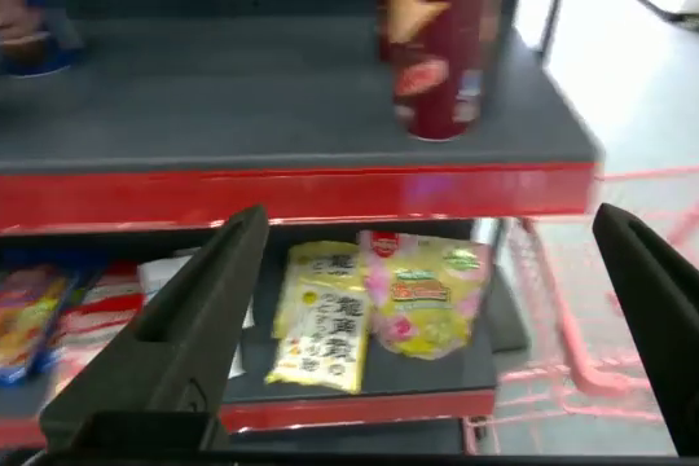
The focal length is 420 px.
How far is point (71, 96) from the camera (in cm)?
36.7
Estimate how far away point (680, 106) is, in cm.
241.2
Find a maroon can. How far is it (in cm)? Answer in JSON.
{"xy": [432, 26], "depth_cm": 25.8}
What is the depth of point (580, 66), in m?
2.65
